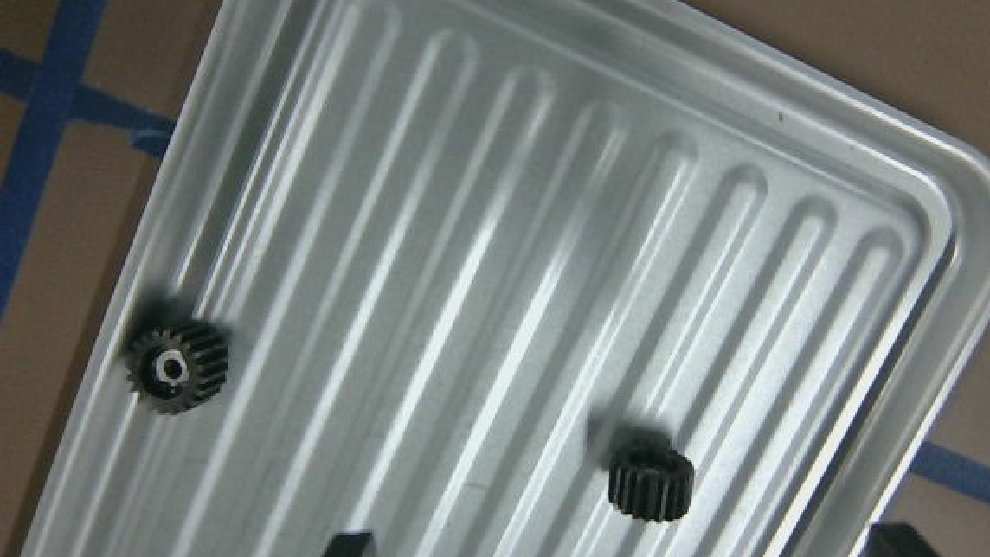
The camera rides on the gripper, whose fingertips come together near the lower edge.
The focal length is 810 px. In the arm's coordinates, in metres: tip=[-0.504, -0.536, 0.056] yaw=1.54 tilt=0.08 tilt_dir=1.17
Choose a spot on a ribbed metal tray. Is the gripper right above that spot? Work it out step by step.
Ribbed metal tray: at (502, 213)
Spot straight below the gripper: (586, 441)
Offset right in the image ≈ -0.021 m
Offset up in the image ≈ 0.062 m
Image right, in the arm's axes = (cos(yaw), sin(yaw)) = (cos(1.54), sin(1.54)) = (0.031, 1.000)
Image up, in the arm's axes = (-sin(yaw), cos(yaw)) = (-1.000, 0.031)
Move = offset right × image right + offset up × image up = -0.021 × (0.031, 1.000) + 0.062 × (-1.000, 0.031) = (-0.063, -0.019) m
Goal = tip + move = (-0.504, -0.536) + (-0.063, -0.019) = (-0.567, -0.555) m
Distance to move = √((-0.063)² + (-0.019)²) = 0.066 m
Lined up (within 0.02 m)? 0.066 ≥ 0.02, so no
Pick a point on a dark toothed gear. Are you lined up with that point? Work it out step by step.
Dark toothed gear: at (179, 360)
Spot straight below the gripper: (586, 441)
Offset right in the image ≈ -0.101 m
Offset up in the image ≈ 0.029 m
Image right, in the arm's axes = (cos(yaw), sin(yaw)) = (cos(1.54), sin(1.54)) = (0.031, 1.000)
Image up, in the arm's axes = (-sin(yaw), cos(yaw)) = (-1.000, 0.031)
Move = offset right × image right + offset up × image up = -0.101 × (0.031, 1.000) + 0.029 × (-1.000, 0.031) = (-0.032, -0.100) m
Goal = tip + move = (-0.504, -0.536) + (-0.032, -0.100) = (-0.536, -0.636) m
Distance to move = √((-0.032)² + (-0.100)²) = 0.105 m
Lined up (within 0.02 m)? 0.105 ≥ 0.02, so no
